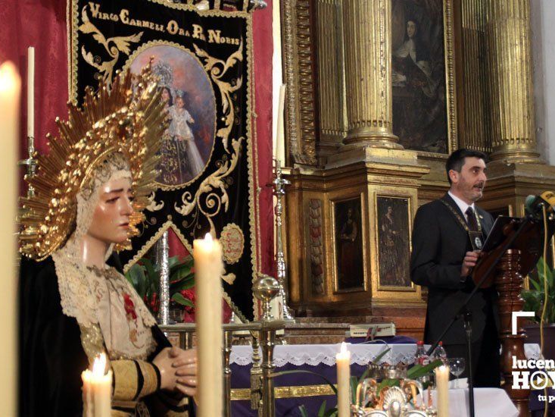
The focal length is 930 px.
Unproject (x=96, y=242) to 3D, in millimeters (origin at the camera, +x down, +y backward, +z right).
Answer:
(104, -2875, -558)

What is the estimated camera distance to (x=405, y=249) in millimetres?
7966

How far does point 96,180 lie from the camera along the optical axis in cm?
287

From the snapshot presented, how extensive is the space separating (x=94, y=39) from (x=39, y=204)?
383 centimetres

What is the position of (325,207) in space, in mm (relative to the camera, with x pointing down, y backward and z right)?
(-10, -8246, 421)

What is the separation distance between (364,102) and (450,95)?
1459 mm

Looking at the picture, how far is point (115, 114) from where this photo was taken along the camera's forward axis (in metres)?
2.96

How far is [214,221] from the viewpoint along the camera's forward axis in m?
7.00

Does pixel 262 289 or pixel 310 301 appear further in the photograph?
pixel 310 301

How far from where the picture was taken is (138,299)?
9.84 ft

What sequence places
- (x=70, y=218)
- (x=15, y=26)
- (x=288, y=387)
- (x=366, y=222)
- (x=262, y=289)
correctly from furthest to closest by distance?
1. (x=366, y=222)
2. (x=15, y=26)
3. (x=288, y=387)
4. (x=262, y=289)
5. (x=70, y=218)

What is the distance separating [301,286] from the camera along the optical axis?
26.7ft

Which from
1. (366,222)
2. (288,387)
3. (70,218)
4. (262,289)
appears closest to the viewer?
(70,218)

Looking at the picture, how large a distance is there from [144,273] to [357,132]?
304 centimetres

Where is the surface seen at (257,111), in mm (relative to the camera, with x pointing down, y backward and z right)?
(-776, -7503, -164)

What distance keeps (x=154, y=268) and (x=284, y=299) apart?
3.78 ft

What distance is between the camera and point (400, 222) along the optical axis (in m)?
7.99

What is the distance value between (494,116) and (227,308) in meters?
3.79

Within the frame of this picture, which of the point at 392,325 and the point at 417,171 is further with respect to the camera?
the point at 417,171

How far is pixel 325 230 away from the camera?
8.23 metres

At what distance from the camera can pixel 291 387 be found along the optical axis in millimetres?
5235

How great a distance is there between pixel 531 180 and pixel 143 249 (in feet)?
13.5

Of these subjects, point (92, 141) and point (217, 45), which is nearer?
point (92, 141)
